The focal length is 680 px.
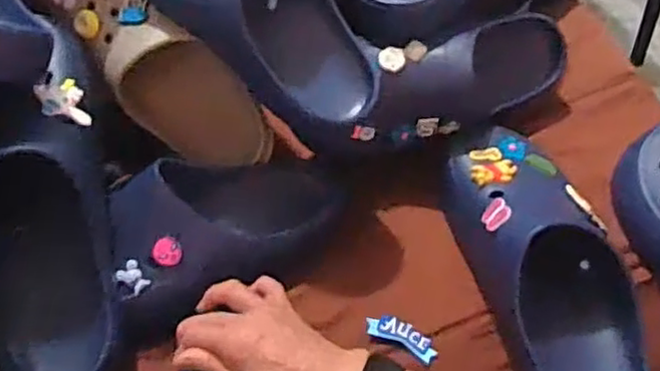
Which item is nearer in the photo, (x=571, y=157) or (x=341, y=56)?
(x=341, y=56)

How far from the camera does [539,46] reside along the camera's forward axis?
717 mm

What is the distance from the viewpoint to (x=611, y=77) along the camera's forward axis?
755mm

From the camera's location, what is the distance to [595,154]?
0.705m

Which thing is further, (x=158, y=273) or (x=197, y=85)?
(x=197, y=85)

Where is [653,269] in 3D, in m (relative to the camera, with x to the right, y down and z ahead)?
(0.293, 0.076, 0.614)

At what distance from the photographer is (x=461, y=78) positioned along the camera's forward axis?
61.4cm

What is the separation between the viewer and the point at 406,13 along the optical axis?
61.1cm

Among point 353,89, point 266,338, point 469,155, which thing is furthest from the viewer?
point 469,155

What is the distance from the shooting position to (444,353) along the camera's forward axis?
1.903 ft

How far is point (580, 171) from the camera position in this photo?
0.701 meters

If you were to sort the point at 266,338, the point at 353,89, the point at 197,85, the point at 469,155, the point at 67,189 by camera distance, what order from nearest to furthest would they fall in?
the point at 266,338
the point at 67,189
the point at 353,89
the point at 469,155
the point at 197,85

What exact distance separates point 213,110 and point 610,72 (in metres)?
0.443

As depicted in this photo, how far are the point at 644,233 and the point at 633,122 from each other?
0.466 feet

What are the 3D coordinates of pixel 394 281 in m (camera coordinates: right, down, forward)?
(0.060, 0.088, 0.624)

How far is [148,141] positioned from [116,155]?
3.7 cm

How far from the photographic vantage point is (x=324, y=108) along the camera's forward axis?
0.549 meters

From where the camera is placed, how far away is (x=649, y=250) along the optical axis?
61.8 cm

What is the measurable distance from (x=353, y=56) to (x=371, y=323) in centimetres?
23.0

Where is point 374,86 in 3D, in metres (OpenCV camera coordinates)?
(0.037, -0.083, 0.568)

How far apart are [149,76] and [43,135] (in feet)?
0.588

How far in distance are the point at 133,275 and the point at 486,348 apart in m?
0.305
